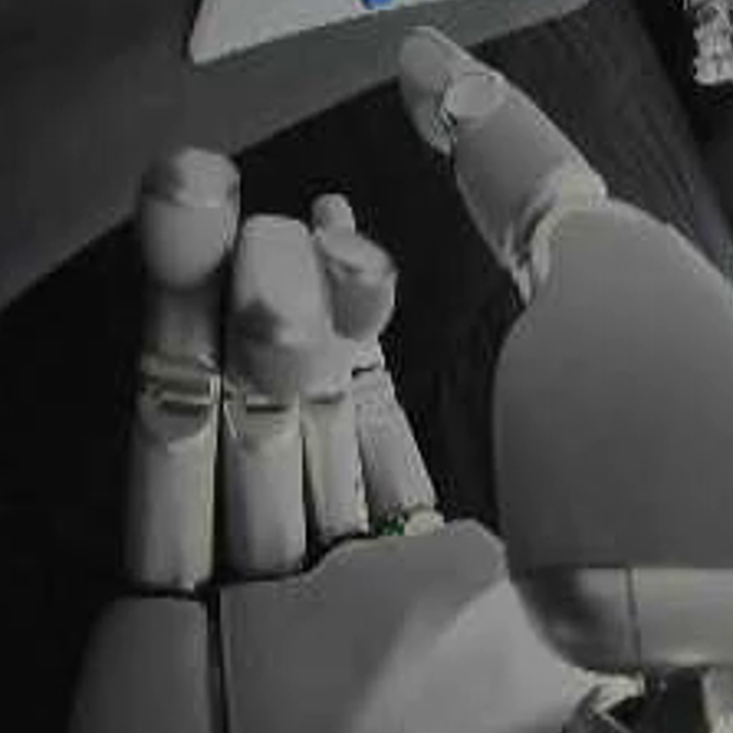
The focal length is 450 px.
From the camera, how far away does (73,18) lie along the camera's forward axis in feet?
0.301

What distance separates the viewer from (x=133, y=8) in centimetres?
10.5

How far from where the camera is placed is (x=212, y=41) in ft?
0.449

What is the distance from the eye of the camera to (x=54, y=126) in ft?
0.403

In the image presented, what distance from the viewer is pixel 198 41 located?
5.18 inches
